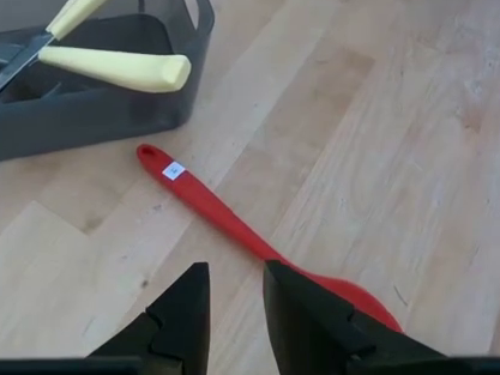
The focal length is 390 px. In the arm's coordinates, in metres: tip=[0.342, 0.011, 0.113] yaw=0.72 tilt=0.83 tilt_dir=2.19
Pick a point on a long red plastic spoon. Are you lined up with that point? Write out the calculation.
Long red plastic spoon: at (166, 170)
Spot straight below the gripper: (193, 339)
Offset right in the image ≈ -0.019 m
Offset up in the image ≈ 0.102 m
Image right, in the arm's axes = (cos(yaw), sin(yaw)) = (cos(0.72), sin(0.72)) = (0.752, 0.659)
Image up, in the arm's axes = (-sin(yaw), cos(yaw)) = (-0.659, 0.752)
Move = offset right · image right + offset up · image up = -0.019 · (0.752, 0.659) + 0.102 · (-0.659, 0.752) = (-0.082, 0.064) m
Goal = tip + move = (0.342, 0.011) + (-0.082, 0.064) = (0.260, 0.075) m
Length of the move = √((-0.082)² + 0.064²) = 0.104 m
Lined up (within 0.02 m)? 0.104 ≥ 0.02, so no
